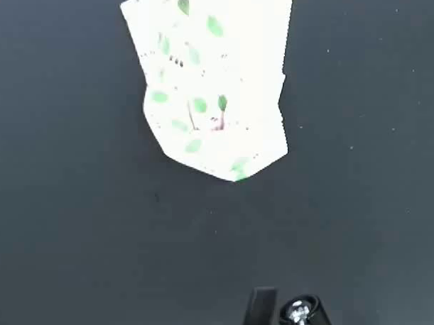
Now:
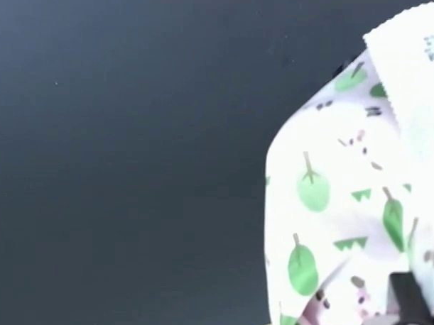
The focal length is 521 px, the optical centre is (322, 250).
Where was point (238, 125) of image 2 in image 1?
[156, 282]
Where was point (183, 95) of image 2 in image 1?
[104, 255]
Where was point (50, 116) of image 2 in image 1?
out of view
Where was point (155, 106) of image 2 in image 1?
[73, 263]
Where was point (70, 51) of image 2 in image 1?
out of view
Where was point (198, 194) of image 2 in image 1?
out of view
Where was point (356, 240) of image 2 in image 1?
out of view
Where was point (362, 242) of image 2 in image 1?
out of view
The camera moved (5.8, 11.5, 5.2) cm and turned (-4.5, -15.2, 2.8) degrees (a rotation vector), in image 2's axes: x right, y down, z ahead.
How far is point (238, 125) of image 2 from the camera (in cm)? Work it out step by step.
Same point in image 1: (156, 282)
Lens distortion: small
Without the rotation = (156, 282) rotated by (4.5, 15.2, -2.8) degrees = (300, 245)
Disparity in y = 245 - 125 = 120 px
Pixels from centre = 245 - 250 = -5 px
Depth = (focal length * move down - pixels from centre * move ahead) / disparity = (521 * 11.5 - (-5) * 5.2) / 120 = (5991.5 - (-26)) / 120 = 6017.5 / 120 = 50.1 cm
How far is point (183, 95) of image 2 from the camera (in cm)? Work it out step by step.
Same point in image 1: (104, 255)
Lens distortion: small
Without the rotation = (104, 255) rotated by (4.5, 15.2, -2.8) degrees = (253, 222)
Disparity in y = 222 - 95 = 127 px
Pixels from centre = 222 - 250 = -28 px
Depth = (focal length * move down - pixels from centre * move ahead) / disparity = (521 * 11.5 - (-28) * 5.2) / 127 = (5991.5 - (-145.6)) / 127 = 6137.1 / 127 = 48.3 cm
